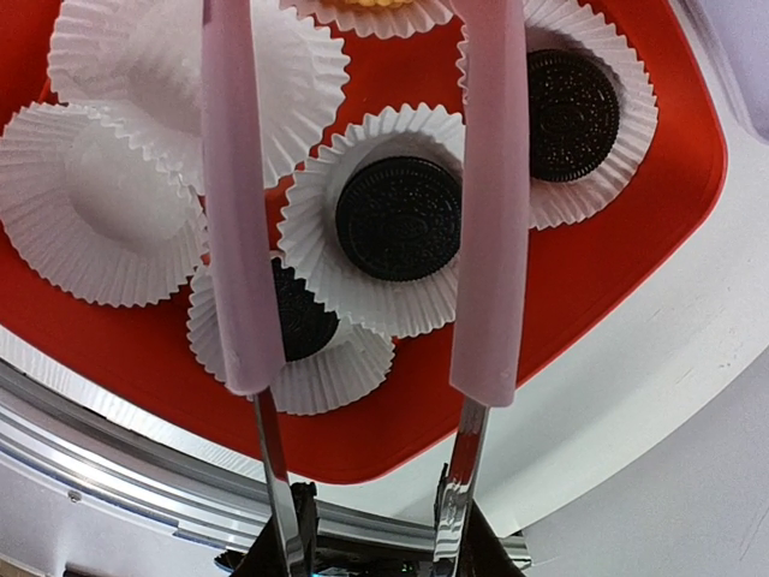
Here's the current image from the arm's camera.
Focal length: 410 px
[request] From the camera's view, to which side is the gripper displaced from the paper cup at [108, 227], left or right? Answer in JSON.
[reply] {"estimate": "right"}
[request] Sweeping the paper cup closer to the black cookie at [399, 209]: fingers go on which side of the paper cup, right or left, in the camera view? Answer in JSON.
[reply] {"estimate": "left"}
